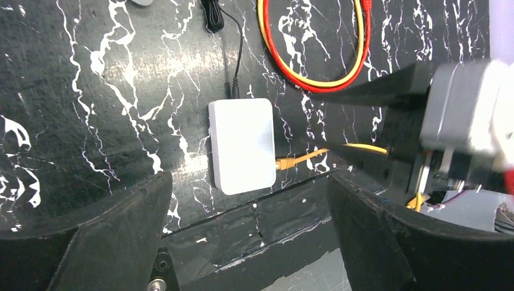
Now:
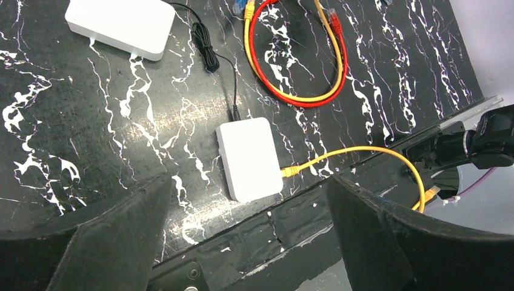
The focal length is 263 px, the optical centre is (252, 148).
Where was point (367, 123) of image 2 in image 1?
[375, 119]
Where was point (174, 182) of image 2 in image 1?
[151, 161]
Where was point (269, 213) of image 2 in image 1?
[255, 205]
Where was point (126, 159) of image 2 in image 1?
[93, 128]
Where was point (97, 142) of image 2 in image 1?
[56, 101]
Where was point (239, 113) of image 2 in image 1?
[238, 89]
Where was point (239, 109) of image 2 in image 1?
[239, 84]
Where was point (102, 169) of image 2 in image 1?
[61, 137]
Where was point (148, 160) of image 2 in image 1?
[121, 132]
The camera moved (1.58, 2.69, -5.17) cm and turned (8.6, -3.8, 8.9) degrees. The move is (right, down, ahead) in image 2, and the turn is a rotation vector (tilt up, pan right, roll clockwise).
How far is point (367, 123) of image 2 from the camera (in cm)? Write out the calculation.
Same point in image 1: (375, 119)
Lens distortion: small
Without the rotation = (375, 119) rotated by (-8.6, 3.8, -8.9) degrees = (392, 138)
Parallax in x = 392 - 367 = 25 px
Pixels from centre = 392 - 252 = 140 px
Depth = (focal length * move right - pixels from centre * move ahead) / parallax = (263 * 1.58 - 140 * (-5.17)) / 25 = (415.54 - (-723.8)) / 25 = 1139.34 / 25 = 45.6 cm
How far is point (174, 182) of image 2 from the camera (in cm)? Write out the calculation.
Same point in image 1: (151, 161)
Lens distortion: small
Without the rotation = (151, 161) rotated by (-8.6, 3.8, -8.9) degrees = (175, 215)
Parallax in y = 215 - 182 = 33 px
Pixels from centre = 215 - 148 = 67 px
Depth = (focal length * move down - pixels from centre * move ahead) / parallax = (263 * 2.69 - 67 * (-5.17)) / 33 = (707.47 - (-346.39)) / 33 = 1053.86 / 33 = 31.9 cm
